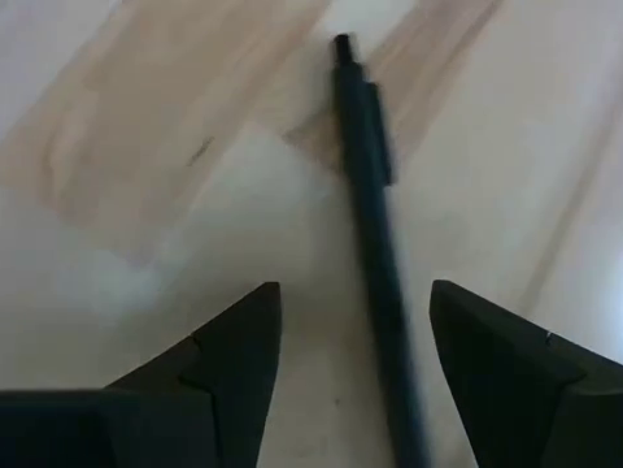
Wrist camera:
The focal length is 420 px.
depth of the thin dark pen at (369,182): 11.5 cm.
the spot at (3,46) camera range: 10.2 cm.
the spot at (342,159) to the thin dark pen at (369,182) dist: 1.1 cm.
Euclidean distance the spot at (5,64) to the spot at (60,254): 4.7 cm.
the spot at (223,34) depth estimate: 11.5 cm.
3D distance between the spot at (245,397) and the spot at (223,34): 9.3 cm.
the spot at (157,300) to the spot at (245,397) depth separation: 3.1 cm.
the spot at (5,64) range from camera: 10.2 cm.
